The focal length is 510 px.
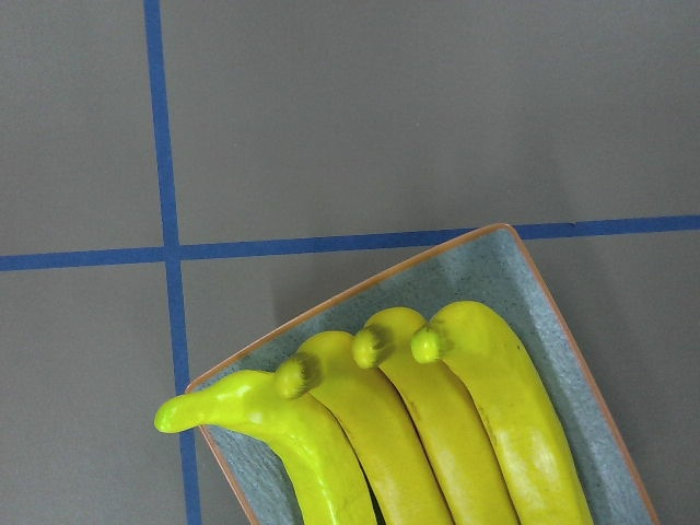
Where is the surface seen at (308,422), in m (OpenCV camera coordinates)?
(-0.022, 0.087, 0.278)

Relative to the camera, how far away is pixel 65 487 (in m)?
0.352

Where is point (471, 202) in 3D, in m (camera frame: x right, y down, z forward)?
(0.083, -0.042, 0.344)

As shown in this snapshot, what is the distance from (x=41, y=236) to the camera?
1.117 ft

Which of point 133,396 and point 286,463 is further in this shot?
point 133,396

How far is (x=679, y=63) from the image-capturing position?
34.0cm

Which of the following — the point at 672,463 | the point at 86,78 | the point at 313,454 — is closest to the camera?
the point at 313,454

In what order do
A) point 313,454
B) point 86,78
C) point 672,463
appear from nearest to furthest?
point 313,454, point 86,78, point 672,463

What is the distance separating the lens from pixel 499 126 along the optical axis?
0.341 meters

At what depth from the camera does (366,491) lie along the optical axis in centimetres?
29.8

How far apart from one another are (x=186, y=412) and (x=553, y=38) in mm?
323

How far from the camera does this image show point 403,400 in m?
0.295

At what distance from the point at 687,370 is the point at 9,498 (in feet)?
1.586

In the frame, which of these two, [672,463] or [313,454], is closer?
[313,454]

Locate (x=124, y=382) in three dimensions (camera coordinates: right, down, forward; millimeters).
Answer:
(-155, 81, 348)

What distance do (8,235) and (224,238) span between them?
14.5 centimetres

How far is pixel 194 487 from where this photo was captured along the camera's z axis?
13.93 inches

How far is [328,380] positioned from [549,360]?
0.446 ft

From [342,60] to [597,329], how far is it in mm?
253

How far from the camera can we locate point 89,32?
33.2 centimetres

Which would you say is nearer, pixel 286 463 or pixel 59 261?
pixel 286 463

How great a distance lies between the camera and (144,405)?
349 mm

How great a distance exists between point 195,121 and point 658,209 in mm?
319
